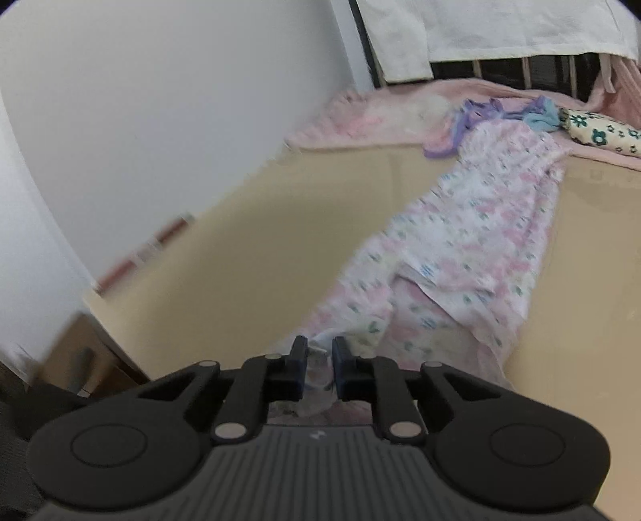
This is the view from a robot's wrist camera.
Question: How far is the spot at 461,177 from where the picture was taken in cm? Leave out the unit.
Answer: 29.7

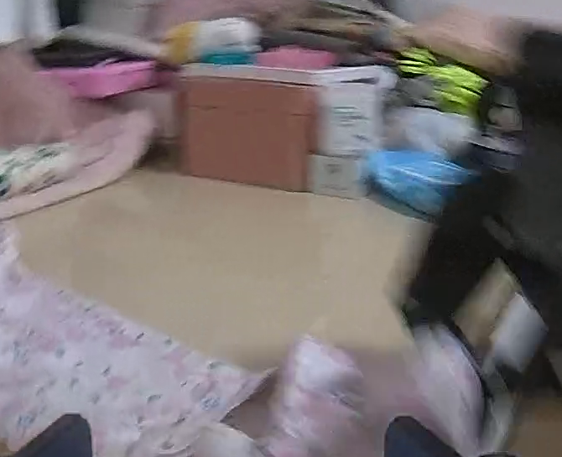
Question: How far is the spot at 367,209 from where the picture was taken in cm? Leave out the unit.
Answer: 69.4

